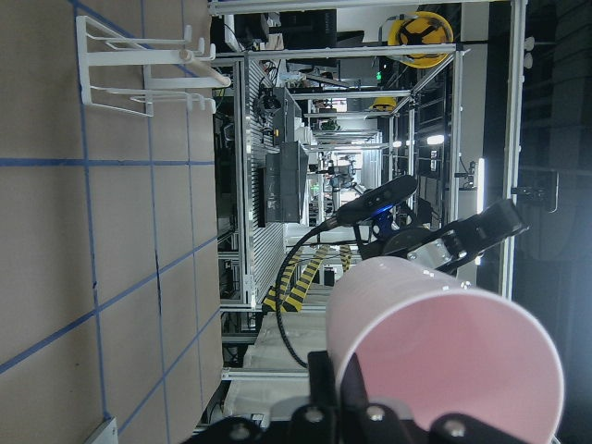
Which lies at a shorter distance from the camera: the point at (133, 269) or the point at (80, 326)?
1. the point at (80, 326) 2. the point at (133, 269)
1

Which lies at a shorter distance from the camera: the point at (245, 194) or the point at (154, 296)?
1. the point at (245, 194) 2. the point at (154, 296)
2

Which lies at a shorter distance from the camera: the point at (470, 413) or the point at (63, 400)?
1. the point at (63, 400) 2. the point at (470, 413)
2

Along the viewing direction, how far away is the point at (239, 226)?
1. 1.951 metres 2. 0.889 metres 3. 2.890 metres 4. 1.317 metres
1

